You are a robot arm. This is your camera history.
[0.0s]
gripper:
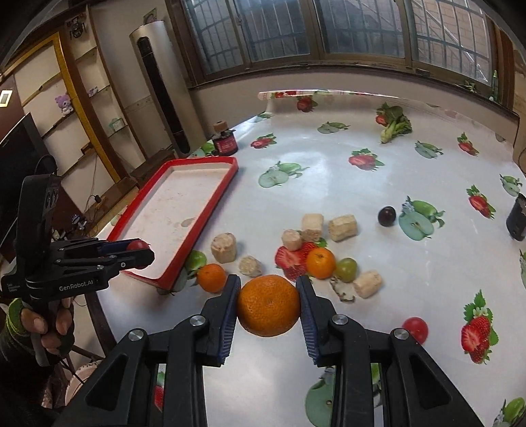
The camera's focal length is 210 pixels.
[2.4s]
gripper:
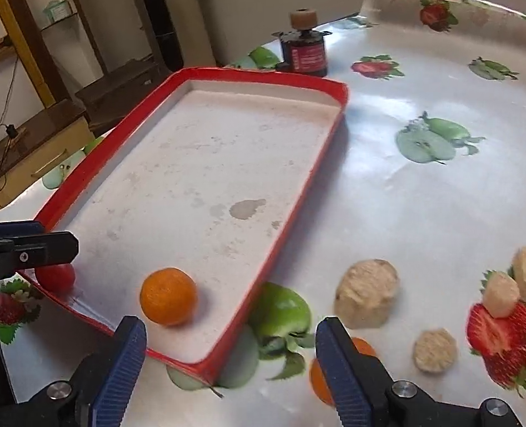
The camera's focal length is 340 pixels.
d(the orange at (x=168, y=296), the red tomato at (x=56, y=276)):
10 cm
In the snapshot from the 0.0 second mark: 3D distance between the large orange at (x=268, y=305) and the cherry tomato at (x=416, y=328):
16 cm
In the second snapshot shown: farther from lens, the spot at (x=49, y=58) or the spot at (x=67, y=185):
the spot at (x=49, y=58)
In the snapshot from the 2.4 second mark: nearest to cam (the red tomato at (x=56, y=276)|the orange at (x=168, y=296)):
the orange
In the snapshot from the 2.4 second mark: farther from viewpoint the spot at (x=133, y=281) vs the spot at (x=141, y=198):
the spot at (x=141, y=198)
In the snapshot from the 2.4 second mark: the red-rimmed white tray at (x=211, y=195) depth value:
27 cm
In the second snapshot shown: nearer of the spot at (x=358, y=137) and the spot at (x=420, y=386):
the spot at (x=420, y=386)
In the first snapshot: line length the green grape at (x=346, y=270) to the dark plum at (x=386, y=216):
10 cm
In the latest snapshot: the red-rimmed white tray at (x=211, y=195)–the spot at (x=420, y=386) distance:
21 cm
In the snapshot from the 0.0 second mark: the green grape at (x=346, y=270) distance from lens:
21 cm
